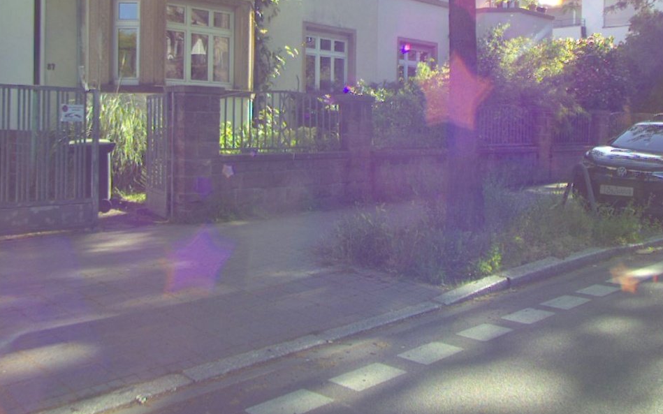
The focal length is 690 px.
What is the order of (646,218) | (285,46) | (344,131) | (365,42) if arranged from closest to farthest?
(646,218) → (344,131) → (285,46) → (365,42)

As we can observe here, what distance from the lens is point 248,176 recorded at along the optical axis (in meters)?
9.93

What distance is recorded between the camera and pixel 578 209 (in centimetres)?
1032

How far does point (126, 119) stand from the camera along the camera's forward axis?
11.9 metres

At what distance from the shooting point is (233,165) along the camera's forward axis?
968cm

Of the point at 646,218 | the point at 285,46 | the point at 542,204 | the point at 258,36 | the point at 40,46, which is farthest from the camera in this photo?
the point at 285,46

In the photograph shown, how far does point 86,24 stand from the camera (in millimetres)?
12977

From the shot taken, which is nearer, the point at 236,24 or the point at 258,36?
the point at 236,24

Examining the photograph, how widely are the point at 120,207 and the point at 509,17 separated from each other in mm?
16639

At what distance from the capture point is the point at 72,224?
8.17 m

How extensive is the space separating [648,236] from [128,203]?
7473mm

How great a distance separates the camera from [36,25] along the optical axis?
1245cm

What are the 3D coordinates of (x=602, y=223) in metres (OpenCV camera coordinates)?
(3.41, 0.18, 9.17)

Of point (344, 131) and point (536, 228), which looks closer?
point (536, 228)

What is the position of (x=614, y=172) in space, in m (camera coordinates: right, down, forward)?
(3.84, -0.48, 9.81)

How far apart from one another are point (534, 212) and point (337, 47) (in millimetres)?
10644

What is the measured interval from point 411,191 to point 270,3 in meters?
6.56

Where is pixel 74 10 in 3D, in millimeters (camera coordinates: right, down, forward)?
(-4992, -3658, 12794)

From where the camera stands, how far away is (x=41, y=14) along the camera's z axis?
12464 mm

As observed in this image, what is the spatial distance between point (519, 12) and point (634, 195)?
14961mm

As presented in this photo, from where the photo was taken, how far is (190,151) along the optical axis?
9135 mm

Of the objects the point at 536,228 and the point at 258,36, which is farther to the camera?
the point at 258,36

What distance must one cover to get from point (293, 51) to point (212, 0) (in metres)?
3.70
